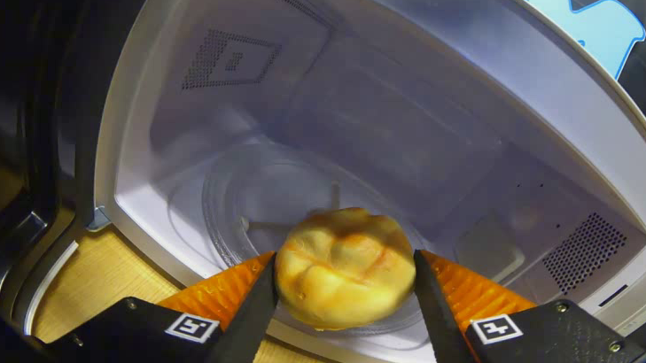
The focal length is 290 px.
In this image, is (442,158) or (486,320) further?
(442,158)

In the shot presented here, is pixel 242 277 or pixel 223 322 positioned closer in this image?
pixel 223 322

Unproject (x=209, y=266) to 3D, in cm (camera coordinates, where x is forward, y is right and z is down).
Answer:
(18.2, -7.8, 6.8)

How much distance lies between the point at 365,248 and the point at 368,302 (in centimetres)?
2.8

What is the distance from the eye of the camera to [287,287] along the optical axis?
125 millimetres

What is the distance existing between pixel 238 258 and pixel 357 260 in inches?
4.34

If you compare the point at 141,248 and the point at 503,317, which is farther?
the point at 141,248

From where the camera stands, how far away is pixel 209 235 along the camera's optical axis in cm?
20.1

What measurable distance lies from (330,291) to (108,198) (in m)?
0.165

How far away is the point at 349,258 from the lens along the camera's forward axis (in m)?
0.122

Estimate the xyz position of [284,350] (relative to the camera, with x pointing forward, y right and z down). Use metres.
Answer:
(0.187, -0.034, 0.151)

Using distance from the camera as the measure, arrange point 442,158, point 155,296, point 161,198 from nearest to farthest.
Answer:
1. point 155,296
2. point 161,198
3. point 442,158

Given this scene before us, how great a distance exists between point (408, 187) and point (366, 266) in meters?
0.214

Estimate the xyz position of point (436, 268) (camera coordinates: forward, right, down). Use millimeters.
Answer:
(123, 51, 49)

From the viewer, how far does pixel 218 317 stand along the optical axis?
0.088m

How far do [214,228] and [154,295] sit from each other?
3.07 inches

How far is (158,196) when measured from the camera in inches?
7.67

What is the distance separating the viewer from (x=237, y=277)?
0.122m

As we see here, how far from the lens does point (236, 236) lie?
8.36 inches

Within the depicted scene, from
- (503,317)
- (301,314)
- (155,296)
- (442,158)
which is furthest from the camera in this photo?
(442,158)

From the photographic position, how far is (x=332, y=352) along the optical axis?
17.6cm

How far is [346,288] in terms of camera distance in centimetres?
11.6

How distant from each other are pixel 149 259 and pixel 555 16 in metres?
0.625
